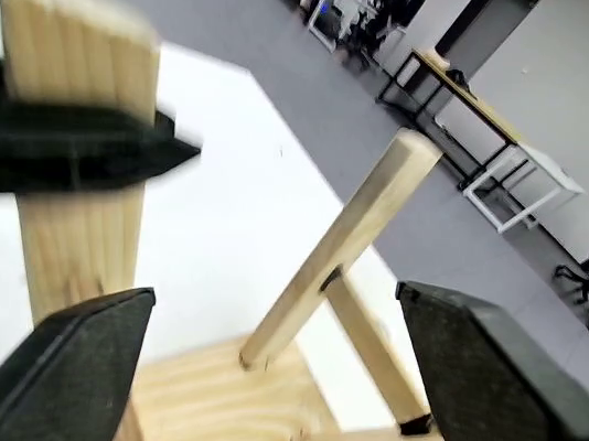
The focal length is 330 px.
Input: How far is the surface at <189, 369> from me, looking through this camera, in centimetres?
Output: ~26cm
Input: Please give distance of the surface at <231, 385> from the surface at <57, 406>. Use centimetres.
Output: ~24cm
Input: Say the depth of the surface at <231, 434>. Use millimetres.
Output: ~242mm
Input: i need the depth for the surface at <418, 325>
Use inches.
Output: ~3in
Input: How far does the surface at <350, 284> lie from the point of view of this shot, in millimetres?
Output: ~227mm
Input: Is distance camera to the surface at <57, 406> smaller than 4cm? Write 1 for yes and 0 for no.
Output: 0
